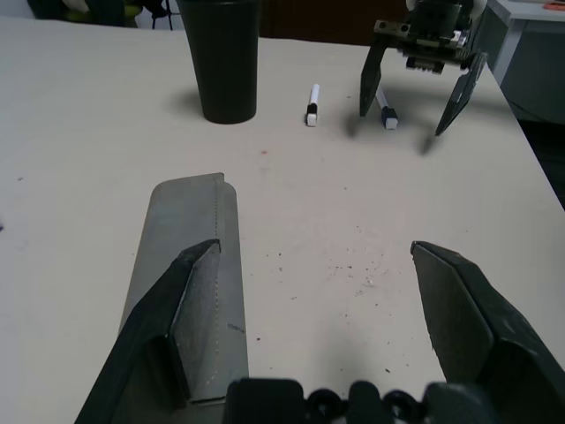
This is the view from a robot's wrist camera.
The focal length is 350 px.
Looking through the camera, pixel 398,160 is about 31.3 cm away.
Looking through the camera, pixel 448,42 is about 27.6 cm away.
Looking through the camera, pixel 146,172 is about 29.7 cm away.
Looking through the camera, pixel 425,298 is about 10.8 cm away.
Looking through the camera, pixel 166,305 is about 8.1 cm away.
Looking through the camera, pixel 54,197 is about 27.1 cm away.
